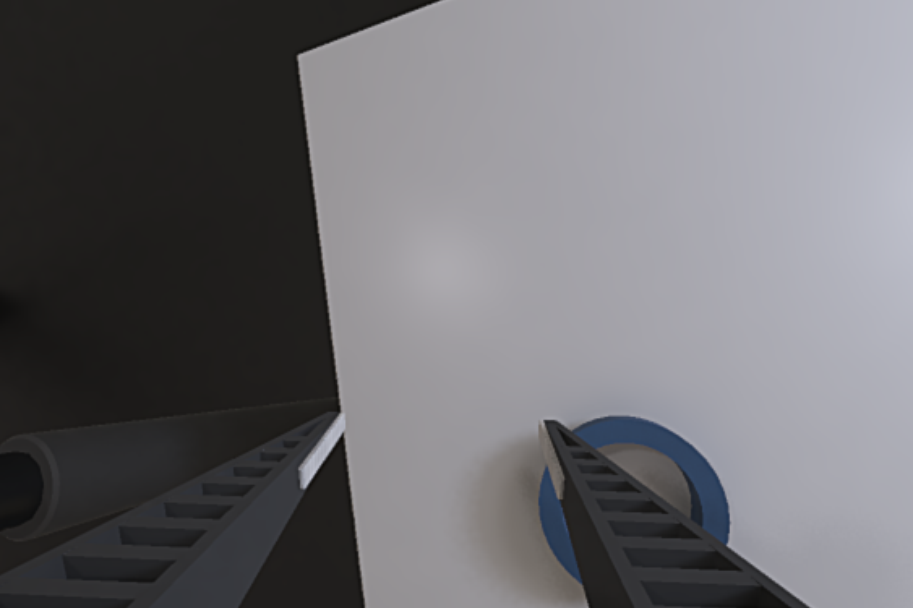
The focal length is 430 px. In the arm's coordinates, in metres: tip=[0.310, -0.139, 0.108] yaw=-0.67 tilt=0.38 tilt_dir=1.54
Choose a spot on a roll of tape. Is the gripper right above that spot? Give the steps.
Roll of tape: pixel (655, 436)
Spot straight below the gripper: (502, 398)
Gap right in the image ≈ 0.091 m
Gap up in the image ≈ -0.016 m
Image right, in the arm's axes = (cos(yaw), sin(yaw)) = (cos(-0.67), sin(-0.67)) = (0.784, -0.621)
Image up, in the arm's axes = (-sin(yaw), cos(yaw)) = (0.621, 0.784)
Move = gap right × image right + gap up × image up = 0.091 × (0.784, -0.621) + (-0.016) × (0.621, 0.784) = (0.061, -0.069) m
Goal = tip + move = (0.310, -0.139) + (0.061, -0.069) = (0.371, -0.208) m
Distance to move = √(0.061² + (-0.069)²) = 0.092 m
Lined up (within 0.02 m)? 0.092 ≥ 0.02, so no
